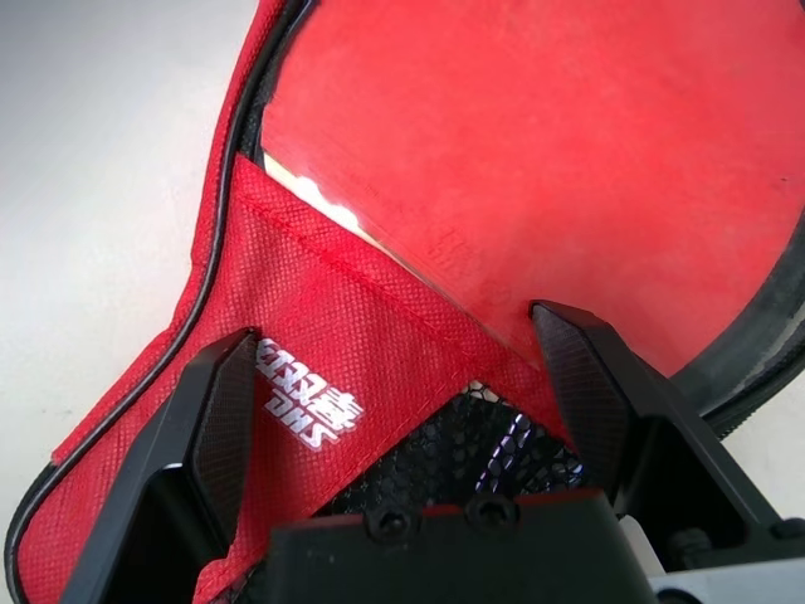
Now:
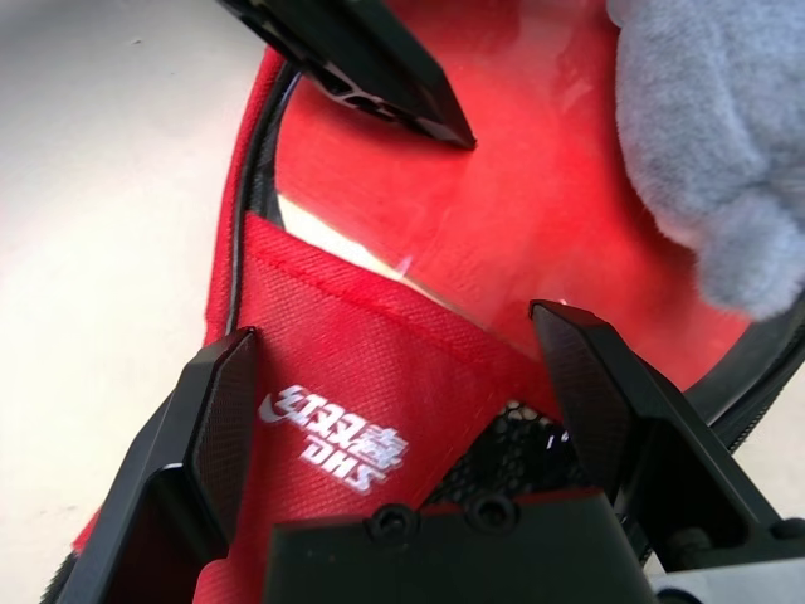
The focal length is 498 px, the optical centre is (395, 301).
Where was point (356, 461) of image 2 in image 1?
[312, 419]
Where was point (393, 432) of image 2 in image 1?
[350, 397]
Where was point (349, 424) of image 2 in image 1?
[311, 384]
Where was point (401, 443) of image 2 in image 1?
[357, 408]
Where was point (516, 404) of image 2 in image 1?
[479, 385]
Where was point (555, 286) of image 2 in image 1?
[540, 274]
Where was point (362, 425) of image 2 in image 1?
[323, 387]
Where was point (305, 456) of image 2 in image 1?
[266, 407]
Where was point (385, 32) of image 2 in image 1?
out of view
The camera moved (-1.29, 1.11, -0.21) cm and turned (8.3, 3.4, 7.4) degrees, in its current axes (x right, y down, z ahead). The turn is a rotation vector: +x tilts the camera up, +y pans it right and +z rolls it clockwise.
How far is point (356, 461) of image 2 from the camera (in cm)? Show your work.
In image 1: (312, 419)
Lens distortion: small
Without the rotation = (312, 419) rotated by (-8.3, -3.4, -7.4) degrees = (298, 513)
Parallax in x = 298 - 356 = -58 px
Pixels from centre = 298 - 395 = -97 px
Depth = (focal length * move right - pixels from centre * move ahead) / parallax = (498 * (-1.29) - (-97) * (-0.21)) / (-58) = (-642.42 - 20.37) / (-58) = -662.79 / (-58) = 11.4 cm
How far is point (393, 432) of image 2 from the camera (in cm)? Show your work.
In image 1: (350, 397)
Lens distortion: small
Without the rotation = (350, 397) rotated by (-8.3, -3.4, -7.4) degrees = (336, 483)
Parallax in x = 336 - 393 = -57 px
Pixels from centre = 336 - 395 = -59 px
Depth = (focal length * move right - pixels from centre * move ahead) / parallax = (498 * (-1.29) - (-59) * (-0.21)) / (-57) = (-642.42 - 12.39) / (-57) = -654.81 / (-57) = 11.5 cm
